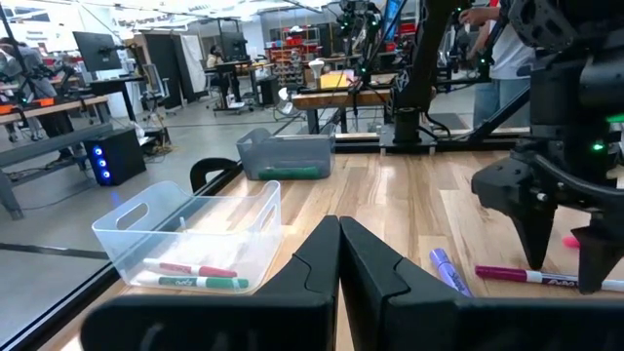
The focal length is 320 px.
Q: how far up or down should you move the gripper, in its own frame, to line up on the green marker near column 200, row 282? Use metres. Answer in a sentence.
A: The TCP, moving up or down in the end effector's frame to center on the green marker near column 200, row 282, needs to go 0.176 m down.
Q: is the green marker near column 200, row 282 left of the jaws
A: Yes
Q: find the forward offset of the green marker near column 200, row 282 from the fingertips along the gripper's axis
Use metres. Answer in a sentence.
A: Along where the gripper points, the separation between its tips and the green marker near column 200, row 282 is 0.196 m.
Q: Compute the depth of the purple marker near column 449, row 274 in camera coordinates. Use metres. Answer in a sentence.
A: The purple marker near column 449, row 274 sits 0.327 m from the camera.
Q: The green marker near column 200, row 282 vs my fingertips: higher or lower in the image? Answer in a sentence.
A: The green marker near column 200, row 282 is lower in the image.
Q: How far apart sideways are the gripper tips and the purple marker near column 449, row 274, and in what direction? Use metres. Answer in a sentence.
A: Centering the tool tip on the purple marker near column 449, row 274 calls for a sideways translation of 0.130 m right.
